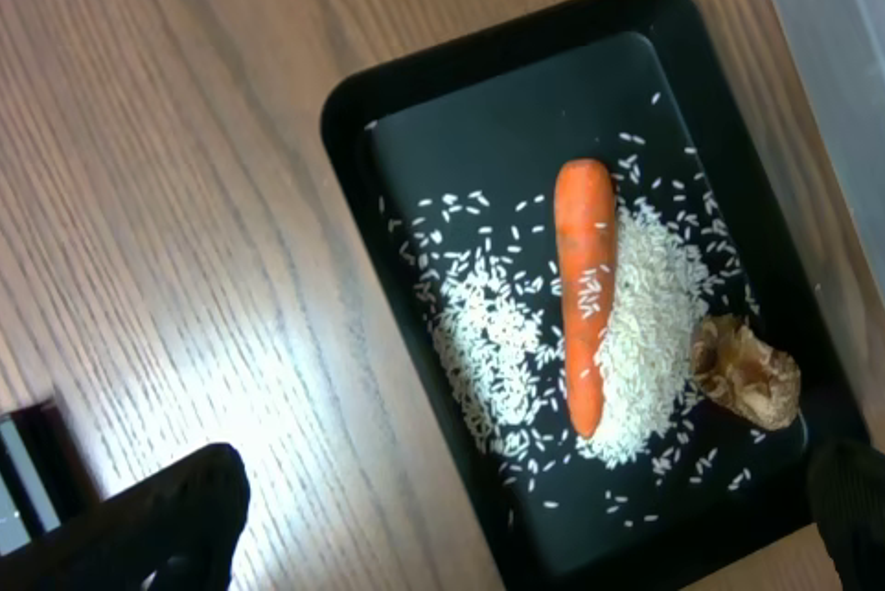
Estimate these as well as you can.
Would a gripper starting at the right edge of the image have more or less risk of hitting the carrot than one at the left edge?
more
Would turning the camera right swing it away from or toward the carrot?
toward
